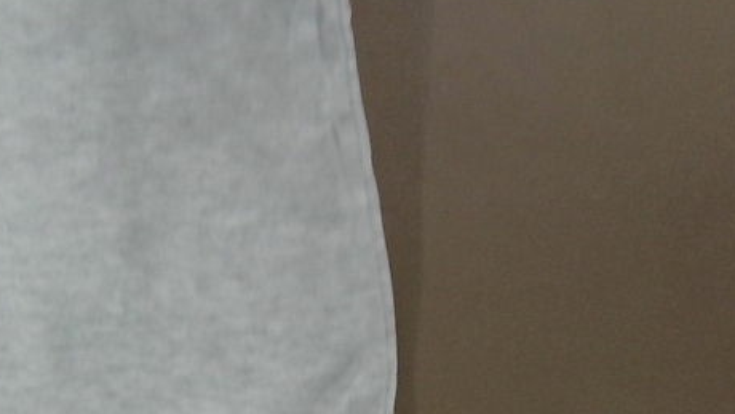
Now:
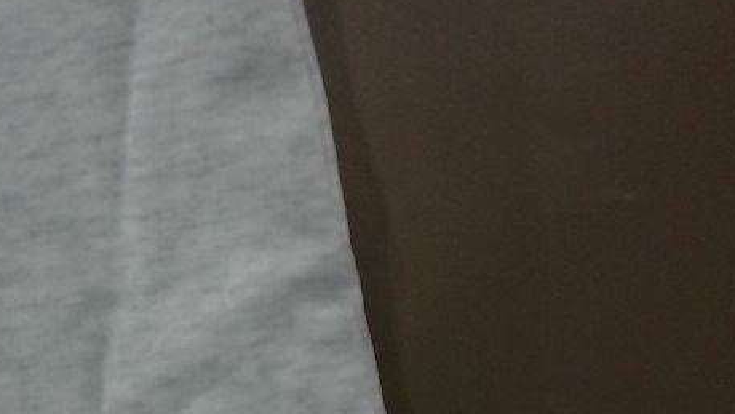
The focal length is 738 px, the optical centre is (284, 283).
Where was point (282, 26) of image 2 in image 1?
out of view
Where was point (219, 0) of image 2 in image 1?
out of view
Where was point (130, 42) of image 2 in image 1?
out of view
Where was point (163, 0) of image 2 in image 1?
out of view
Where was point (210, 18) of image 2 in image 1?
out of view
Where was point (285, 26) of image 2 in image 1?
out of view
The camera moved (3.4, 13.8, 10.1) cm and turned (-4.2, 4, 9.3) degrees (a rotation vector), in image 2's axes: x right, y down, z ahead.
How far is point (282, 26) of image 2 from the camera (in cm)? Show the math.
Same point in image 1: out of view, so can't triangulate
Depth ≈ 13.8 cm
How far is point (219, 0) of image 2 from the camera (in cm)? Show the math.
Same point in image 1: out of view, so can't triangulate
Depth ≈ 13.8 cm
